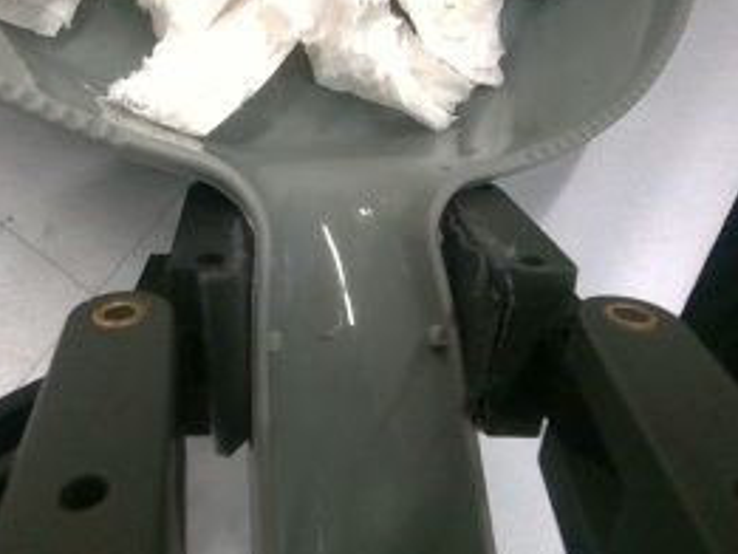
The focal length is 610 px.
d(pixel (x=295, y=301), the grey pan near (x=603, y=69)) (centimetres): 7.4
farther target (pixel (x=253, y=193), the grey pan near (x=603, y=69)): grey pan near (x=603, y=69)
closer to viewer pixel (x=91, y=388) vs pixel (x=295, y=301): pixel (x=91, y=388)
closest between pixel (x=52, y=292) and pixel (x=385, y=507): pixel (x=385, y=507)
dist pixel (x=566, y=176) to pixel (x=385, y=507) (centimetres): 9.6
